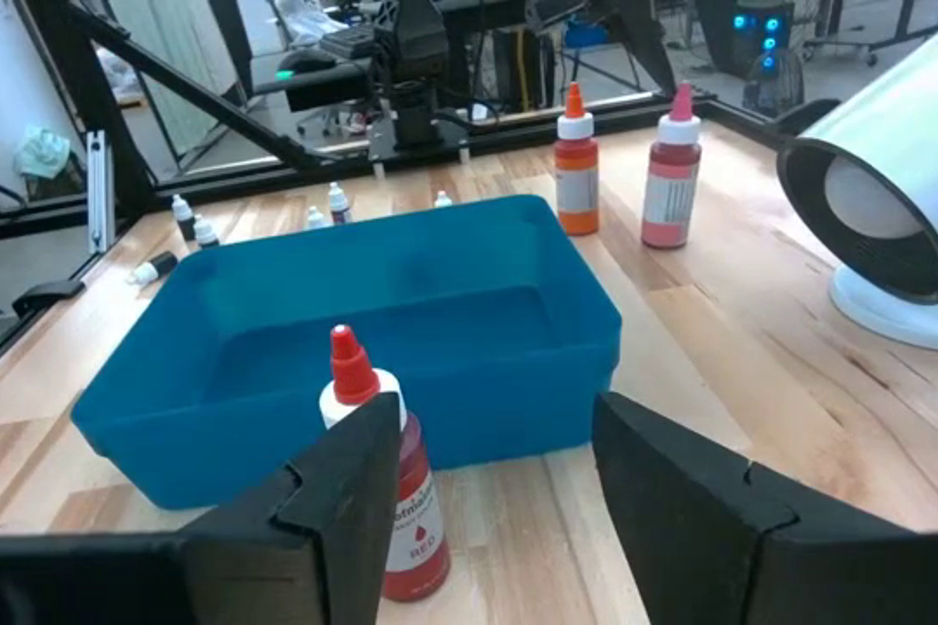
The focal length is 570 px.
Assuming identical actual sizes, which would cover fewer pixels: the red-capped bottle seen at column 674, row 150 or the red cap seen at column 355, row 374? The red-capped bottle
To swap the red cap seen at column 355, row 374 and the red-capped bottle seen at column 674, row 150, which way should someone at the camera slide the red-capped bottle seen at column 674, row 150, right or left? Left
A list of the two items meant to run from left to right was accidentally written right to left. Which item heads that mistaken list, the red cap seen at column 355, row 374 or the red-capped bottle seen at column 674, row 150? The red-capped bottle
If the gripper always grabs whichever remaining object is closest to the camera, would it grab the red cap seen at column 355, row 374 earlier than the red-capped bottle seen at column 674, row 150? Yes
